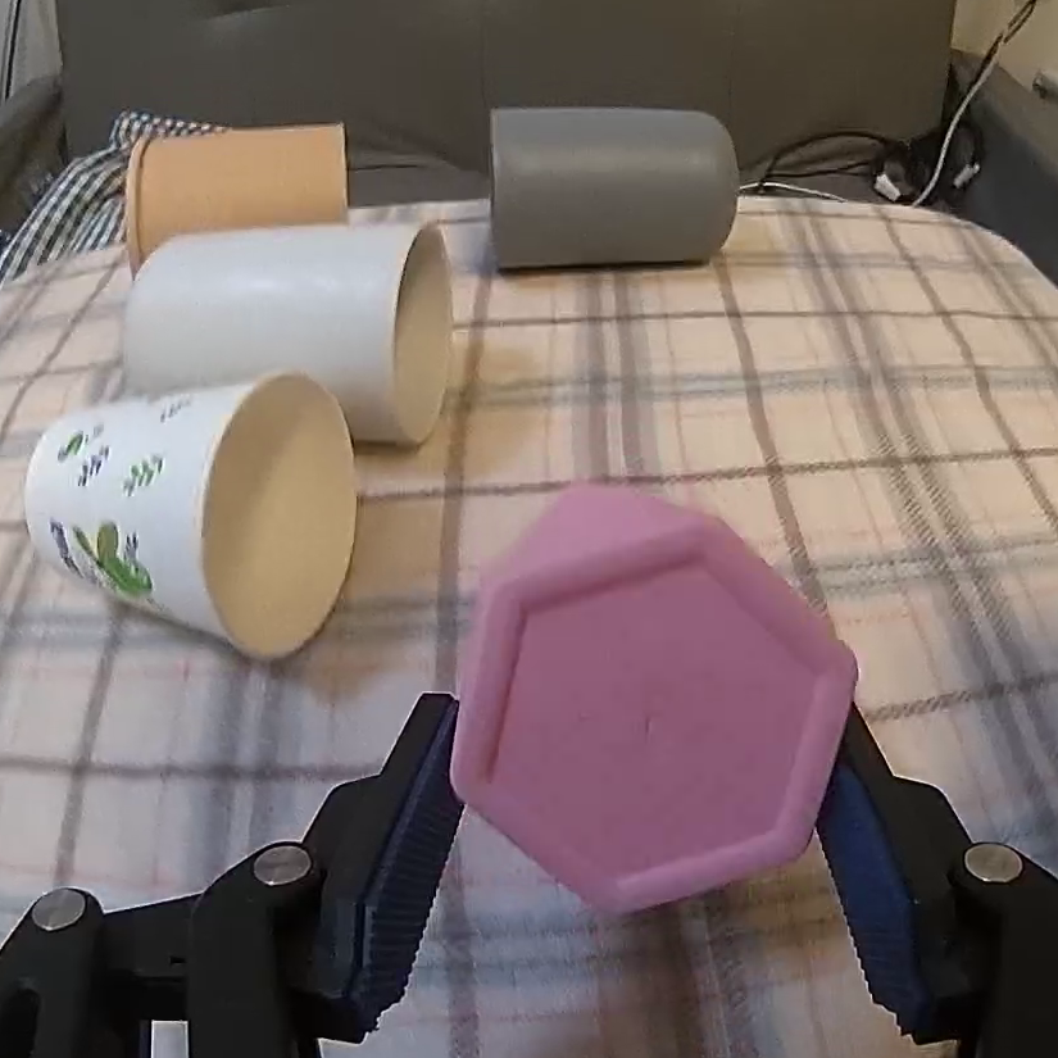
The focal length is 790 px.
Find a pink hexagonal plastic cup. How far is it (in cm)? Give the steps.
Pixel: (648, 720)
Edge pixels: (525, 855), (768, 567)
Span in the image = sqrt((768 - 525)^2 + (855 - 567)^2) = 377 px
Actual span: about 4.8 cm
Depth = focal length * actual span / span in the image = 790 * 4.8 / 377 = 10.1 cm
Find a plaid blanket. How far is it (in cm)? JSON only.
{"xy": [791, 428], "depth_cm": 27.4}
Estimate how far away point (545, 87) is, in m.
0.829
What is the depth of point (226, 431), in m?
0.158
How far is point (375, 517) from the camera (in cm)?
23.4
